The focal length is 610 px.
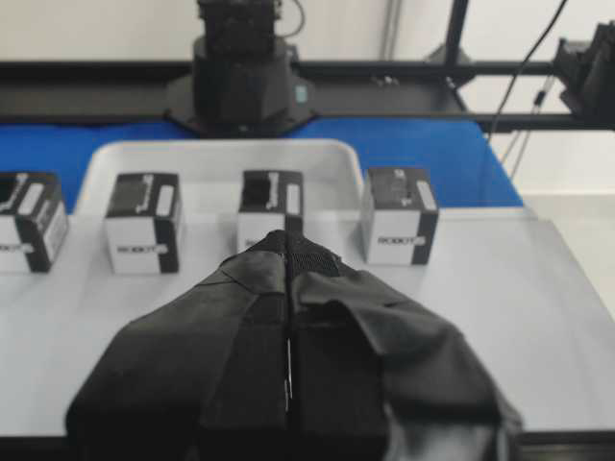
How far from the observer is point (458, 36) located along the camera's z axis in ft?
3.167

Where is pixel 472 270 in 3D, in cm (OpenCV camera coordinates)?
(13.9, 3.5, 48.3)

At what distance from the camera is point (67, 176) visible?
0.703 meters

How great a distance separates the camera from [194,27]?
5.333ft

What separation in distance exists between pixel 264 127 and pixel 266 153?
9.6cm

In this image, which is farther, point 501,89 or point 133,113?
point 501,89

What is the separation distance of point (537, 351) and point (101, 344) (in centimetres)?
29.8

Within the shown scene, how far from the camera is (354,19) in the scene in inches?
66.03

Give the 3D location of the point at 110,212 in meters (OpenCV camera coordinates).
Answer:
(-0.132, -0.010, 0.436)

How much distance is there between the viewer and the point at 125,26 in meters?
1.606

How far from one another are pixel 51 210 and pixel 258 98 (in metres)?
0.377

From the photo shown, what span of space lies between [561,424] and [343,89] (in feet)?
2.121

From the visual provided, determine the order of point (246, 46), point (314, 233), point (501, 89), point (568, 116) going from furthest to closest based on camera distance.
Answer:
point (501, 89) → point (568, 116) → point (246, 46) → point (314, 233)

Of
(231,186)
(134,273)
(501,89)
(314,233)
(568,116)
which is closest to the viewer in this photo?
(134,273)

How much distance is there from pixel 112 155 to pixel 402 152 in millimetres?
349

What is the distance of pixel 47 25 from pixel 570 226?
170.0cm

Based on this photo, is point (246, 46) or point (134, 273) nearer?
point (134, 273)

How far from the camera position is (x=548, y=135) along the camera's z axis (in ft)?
6.270

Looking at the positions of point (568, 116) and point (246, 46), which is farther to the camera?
point (568, 116)

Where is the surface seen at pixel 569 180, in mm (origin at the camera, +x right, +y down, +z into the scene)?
(901, -154, 2013)

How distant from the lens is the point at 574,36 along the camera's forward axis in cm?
172.7

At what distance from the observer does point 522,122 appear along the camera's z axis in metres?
0.853

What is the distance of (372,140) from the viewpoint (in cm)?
79.0
